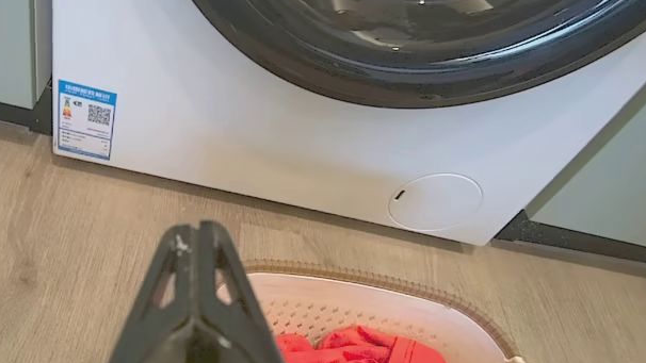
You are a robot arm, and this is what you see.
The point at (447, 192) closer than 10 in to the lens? No.
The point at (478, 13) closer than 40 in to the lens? Yes.
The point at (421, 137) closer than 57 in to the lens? Yes.
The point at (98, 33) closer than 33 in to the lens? Yes.
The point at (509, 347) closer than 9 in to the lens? No.
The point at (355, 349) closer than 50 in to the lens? Yes.
